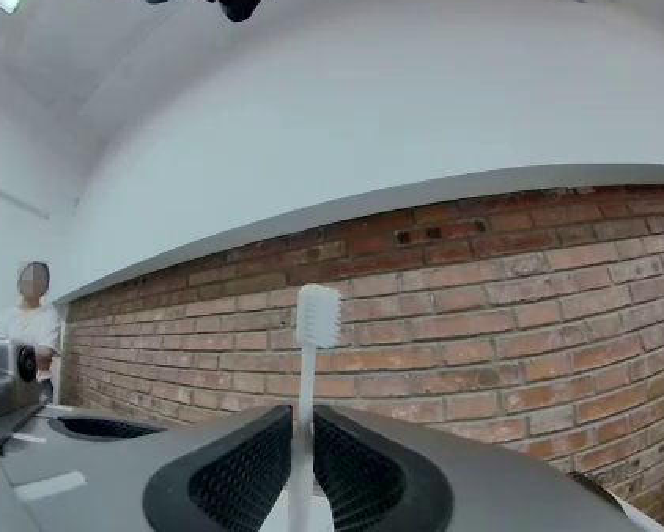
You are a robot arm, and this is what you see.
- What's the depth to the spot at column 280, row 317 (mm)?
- 613 mm
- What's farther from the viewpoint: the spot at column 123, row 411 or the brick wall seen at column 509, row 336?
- the spot at column 123, row 411
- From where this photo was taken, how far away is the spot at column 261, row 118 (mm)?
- 726 mm
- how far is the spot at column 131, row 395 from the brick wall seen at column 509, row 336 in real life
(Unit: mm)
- 1253 mm
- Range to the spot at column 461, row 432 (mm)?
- 397 mm
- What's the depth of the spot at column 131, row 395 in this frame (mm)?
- 676 mm
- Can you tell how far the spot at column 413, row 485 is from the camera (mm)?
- 44 mm
